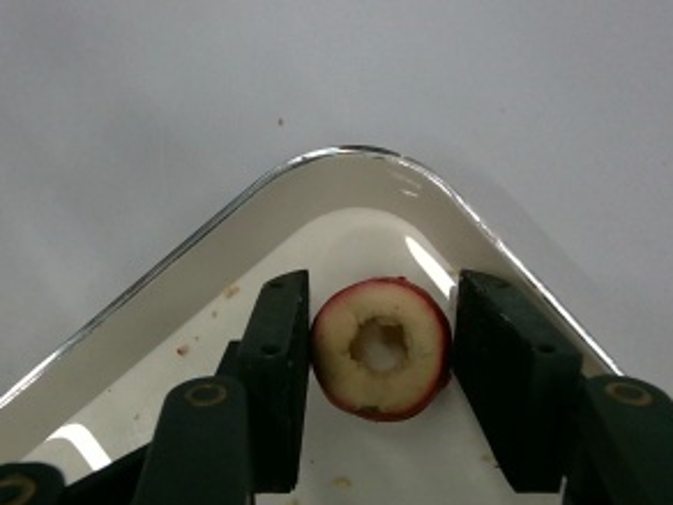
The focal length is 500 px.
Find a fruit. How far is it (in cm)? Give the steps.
Position in the image: (379, 333)
Edges: (381, 277), (381, 420)
Size in the image = 420 - 277 = 143 px
Actual size ≈ 2.5 cm
Distance = focal length × actual size / size in the image = 500 × 2.5 / 143 = 8.7 cm
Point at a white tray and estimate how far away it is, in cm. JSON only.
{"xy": [353, 215], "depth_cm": 12.2}
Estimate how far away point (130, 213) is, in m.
0.134
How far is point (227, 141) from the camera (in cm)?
13.3
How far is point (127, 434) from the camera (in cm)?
12.2
